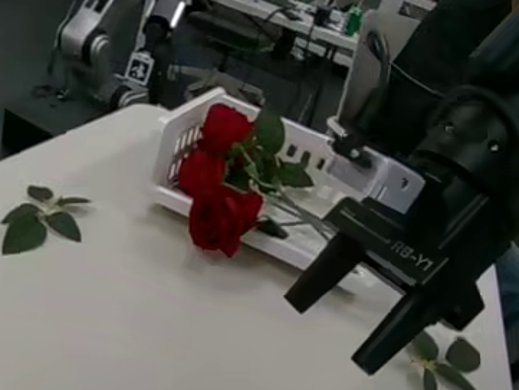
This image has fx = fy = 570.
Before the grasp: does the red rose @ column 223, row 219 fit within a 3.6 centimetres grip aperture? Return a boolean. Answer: false
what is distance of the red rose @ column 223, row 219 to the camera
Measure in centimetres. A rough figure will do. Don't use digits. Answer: sixty-eight centimetres
